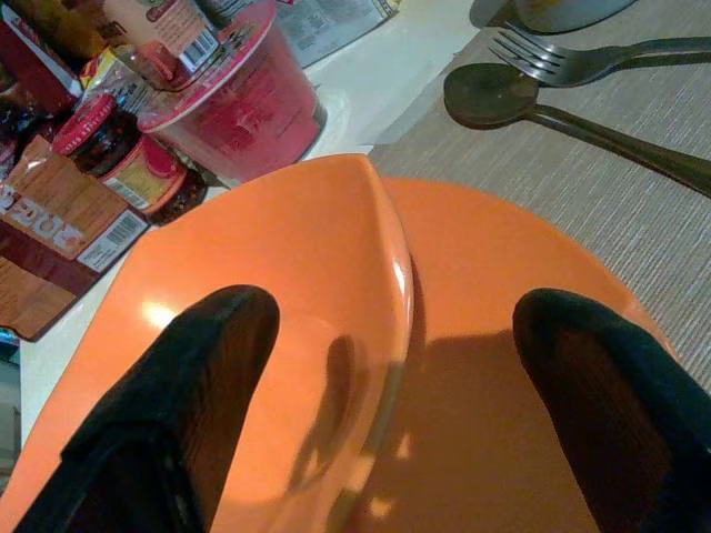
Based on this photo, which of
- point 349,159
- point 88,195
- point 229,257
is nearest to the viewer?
point 349,159

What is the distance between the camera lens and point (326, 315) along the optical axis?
0.643 feet

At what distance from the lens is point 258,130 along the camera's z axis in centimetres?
30.5

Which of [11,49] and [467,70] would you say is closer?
[467,70]

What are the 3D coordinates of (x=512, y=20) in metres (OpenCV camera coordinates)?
(0.092, -0.150, 0.276)

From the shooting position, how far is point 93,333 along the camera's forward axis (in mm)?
222

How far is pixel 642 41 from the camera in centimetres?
21.5

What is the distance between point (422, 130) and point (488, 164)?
0.192 feet

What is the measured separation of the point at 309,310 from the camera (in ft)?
0.664

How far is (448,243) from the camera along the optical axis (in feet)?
0.625

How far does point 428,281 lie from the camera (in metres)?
0.186

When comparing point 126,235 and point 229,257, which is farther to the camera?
point 126,235

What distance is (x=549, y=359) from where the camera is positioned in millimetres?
89

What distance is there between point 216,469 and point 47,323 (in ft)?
1.369

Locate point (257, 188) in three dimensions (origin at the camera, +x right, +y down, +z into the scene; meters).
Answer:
(-0.048, -0.035, 0.207)

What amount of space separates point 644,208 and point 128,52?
0.320 m

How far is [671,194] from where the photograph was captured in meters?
0.163

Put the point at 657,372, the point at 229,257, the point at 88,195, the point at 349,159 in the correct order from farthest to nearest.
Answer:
the point at 88,195 > the point at 229,257 > the point at 349,159 > the point at 657,372

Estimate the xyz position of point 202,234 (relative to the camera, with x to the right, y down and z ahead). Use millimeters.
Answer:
(-79, -15, 224)

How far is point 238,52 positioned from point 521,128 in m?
0.184

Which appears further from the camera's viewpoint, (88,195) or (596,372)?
(88,195)

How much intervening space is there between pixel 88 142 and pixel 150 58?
0.082m

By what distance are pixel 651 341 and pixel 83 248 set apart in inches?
16.93
